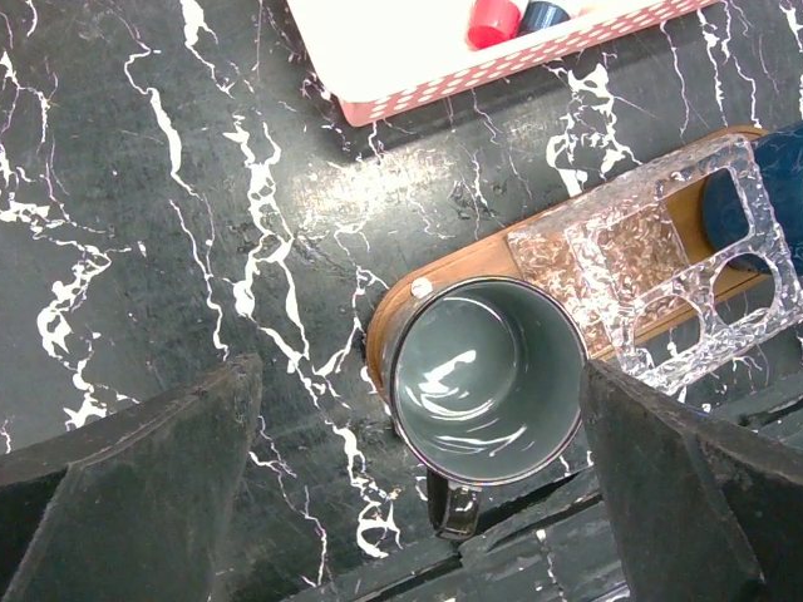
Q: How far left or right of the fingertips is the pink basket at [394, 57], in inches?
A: 0.7in left to line up with the pink basket at [394, 57].
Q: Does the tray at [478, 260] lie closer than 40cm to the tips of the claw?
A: yes
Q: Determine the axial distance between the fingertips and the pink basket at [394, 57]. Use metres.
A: 0.241m from the fingertips.
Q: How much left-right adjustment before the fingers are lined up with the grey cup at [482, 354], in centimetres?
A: Looks like 3.4cm right.
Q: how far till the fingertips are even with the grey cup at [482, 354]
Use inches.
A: Around 3.8in to go.
